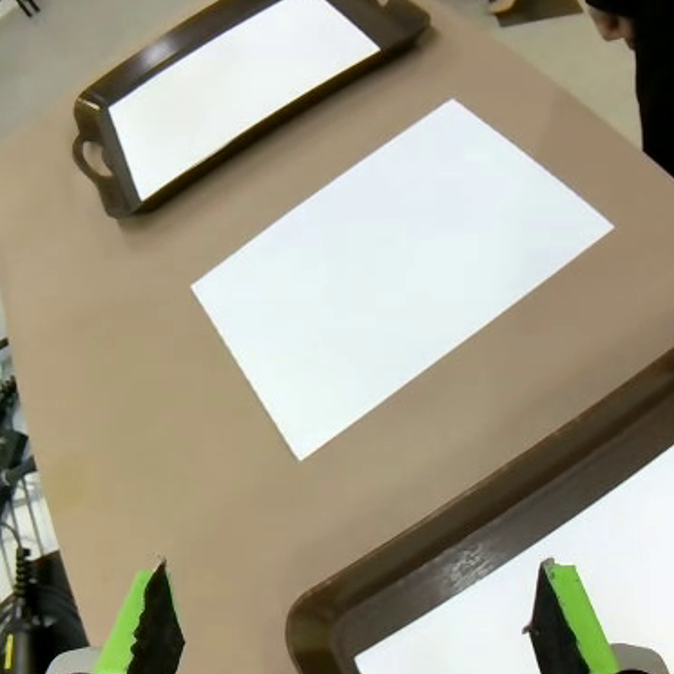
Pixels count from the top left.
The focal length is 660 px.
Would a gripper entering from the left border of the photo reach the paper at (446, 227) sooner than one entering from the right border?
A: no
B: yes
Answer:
A
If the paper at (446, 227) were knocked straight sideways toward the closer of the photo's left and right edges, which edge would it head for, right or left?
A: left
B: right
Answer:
B
